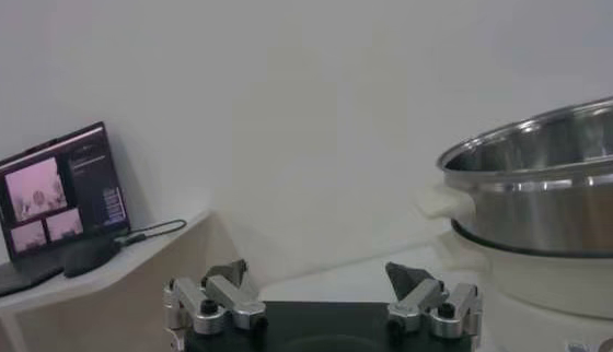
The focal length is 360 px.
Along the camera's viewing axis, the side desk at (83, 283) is 50.8 centimetres out.
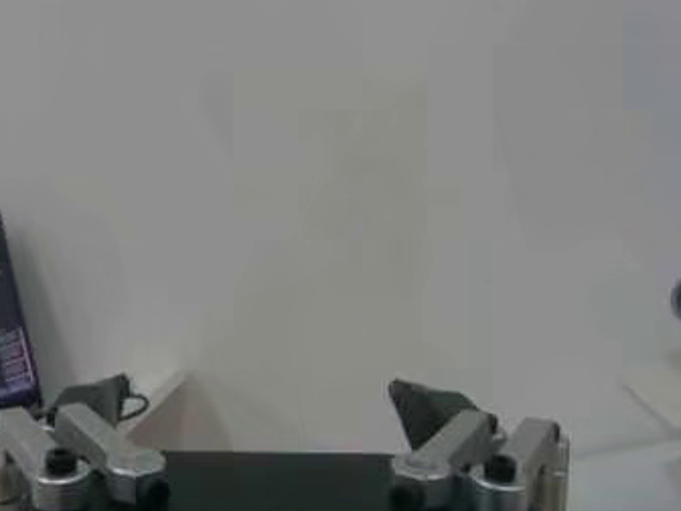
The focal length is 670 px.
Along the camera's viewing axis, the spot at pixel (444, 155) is 71.2 centimetres out.
